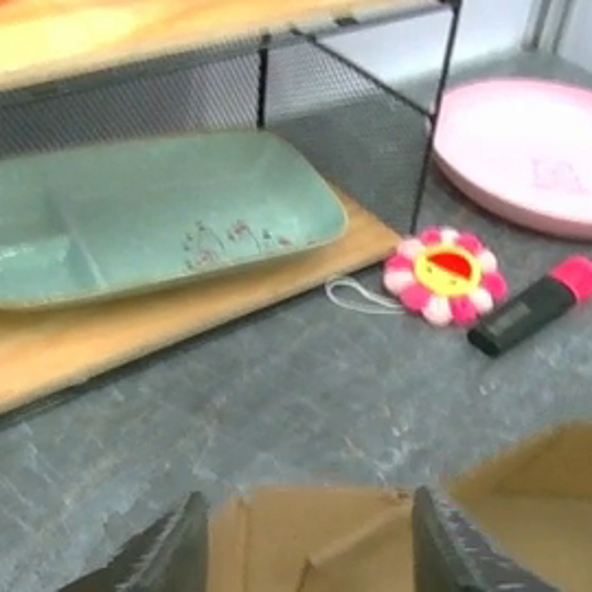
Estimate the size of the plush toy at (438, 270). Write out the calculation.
Actual span ~ 6.6 cm
Edge pixels: (407, 239), (482, 314)
Span in pixels = sqrt((482 - 407)**2 + (314 - 239)**2) = 106 px
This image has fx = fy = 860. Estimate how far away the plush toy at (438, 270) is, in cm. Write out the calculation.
Distance from the camera = focal length * actual span / span in pixels = 860 * 6.6 / 106 = 53.5 cm
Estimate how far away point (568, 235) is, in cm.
56.4
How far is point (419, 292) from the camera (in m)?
0.50
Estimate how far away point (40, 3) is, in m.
0.35
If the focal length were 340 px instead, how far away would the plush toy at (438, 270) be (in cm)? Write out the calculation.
Distance from the camera = focal length * actual span / span in pixels = 340 * 6.6 / 106 = 21.2 cm
